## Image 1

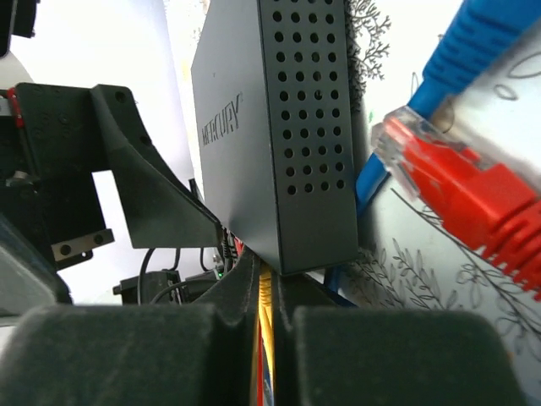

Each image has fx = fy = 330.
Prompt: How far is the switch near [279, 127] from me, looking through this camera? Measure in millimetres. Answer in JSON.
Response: {"estimate_mm": 91}

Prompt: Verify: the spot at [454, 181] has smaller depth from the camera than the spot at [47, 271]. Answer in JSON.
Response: {"estimate": true}

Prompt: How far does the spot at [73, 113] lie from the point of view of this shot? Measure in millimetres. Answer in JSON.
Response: {"estimate_mm": 188}

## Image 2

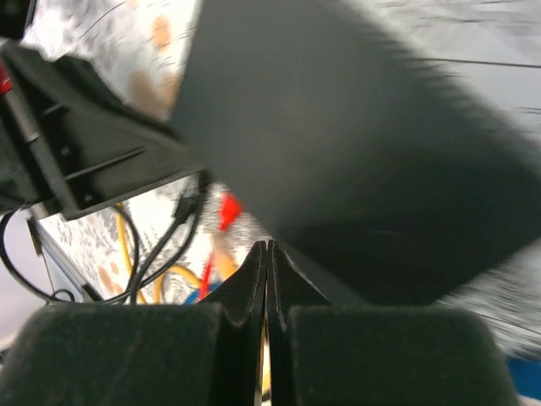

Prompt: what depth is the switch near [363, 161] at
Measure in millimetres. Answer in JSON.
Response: {"estimate_mm": 118}

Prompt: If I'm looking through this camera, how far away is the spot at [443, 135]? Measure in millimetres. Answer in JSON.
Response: {"estimate_mm": 98}

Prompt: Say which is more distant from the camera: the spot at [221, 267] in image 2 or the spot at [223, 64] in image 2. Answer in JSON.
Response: {"estimate": "spot at [221, 267] in image 2"}

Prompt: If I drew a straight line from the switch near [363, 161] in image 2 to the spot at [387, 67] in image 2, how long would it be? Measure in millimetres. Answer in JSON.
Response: {"estimate_mm": 31}

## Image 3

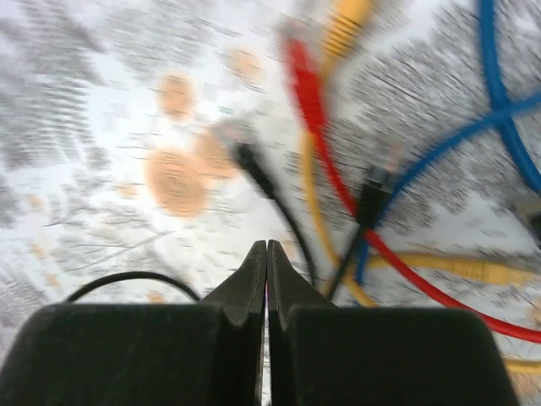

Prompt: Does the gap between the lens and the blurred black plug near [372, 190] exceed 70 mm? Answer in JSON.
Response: {"estimate": true}

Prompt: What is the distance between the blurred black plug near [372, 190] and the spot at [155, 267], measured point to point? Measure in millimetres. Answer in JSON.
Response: {"estimate_mm": 180}

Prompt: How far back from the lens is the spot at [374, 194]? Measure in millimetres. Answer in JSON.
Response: {"estimate_mm": 147}

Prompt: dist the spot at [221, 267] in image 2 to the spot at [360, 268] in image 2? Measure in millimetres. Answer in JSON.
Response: {"estimate_mm": 137}

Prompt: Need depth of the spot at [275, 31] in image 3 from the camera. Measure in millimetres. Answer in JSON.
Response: {"estimate_mm": 146}

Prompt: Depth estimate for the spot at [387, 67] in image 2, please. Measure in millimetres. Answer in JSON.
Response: {"estimate_mm": 102}

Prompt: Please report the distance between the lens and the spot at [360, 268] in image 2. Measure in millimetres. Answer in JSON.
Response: {"estimate_mm": 134}

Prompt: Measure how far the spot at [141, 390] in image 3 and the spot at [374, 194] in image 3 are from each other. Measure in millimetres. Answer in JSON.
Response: {"estimate_mm": 133}

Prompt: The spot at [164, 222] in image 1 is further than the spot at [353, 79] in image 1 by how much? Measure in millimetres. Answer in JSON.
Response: {"estimate_mm": 84}

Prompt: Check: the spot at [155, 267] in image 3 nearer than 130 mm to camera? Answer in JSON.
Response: {"estimate": false}

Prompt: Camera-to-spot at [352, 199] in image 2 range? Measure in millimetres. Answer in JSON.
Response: {"estimate_mm": 126}

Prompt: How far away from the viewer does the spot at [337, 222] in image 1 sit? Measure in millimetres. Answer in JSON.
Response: {"estimate_mm": 100}

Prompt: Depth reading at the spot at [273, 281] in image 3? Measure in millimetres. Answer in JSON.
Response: {"estimate_mm": 98}

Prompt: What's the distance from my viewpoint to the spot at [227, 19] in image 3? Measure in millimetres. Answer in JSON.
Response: {"estimate_mm": 151}

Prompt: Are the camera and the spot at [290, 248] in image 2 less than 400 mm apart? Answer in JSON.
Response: {"estimate": true}

